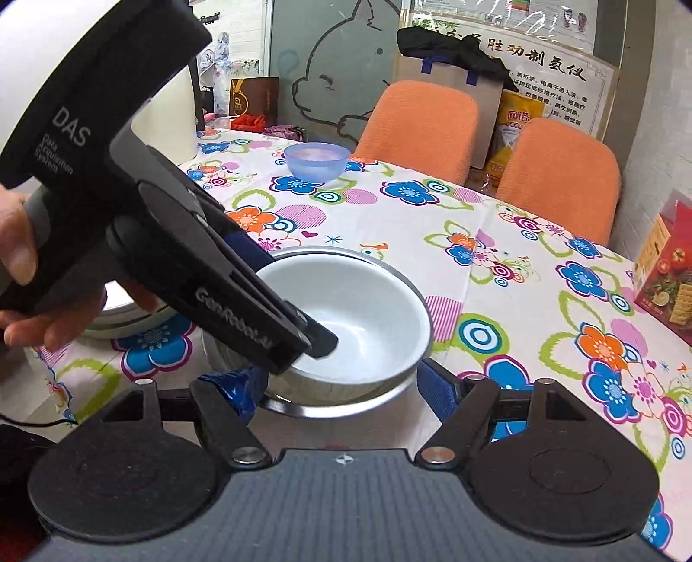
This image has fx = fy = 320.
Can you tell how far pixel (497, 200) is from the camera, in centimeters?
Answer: Approximately 48 centimeters.
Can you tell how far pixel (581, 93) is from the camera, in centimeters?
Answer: Approximately 85 centimeters.
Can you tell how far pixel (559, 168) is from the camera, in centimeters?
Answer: Approximately 73 centimeters.
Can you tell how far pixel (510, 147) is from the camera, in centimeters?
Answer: Approximately 103 centimeters.
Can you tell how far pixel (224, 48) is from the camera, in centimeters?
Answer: Approximately 162 centimeters.
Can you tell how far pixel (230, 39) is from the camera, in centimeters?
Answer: Approximately 156 centimeters.
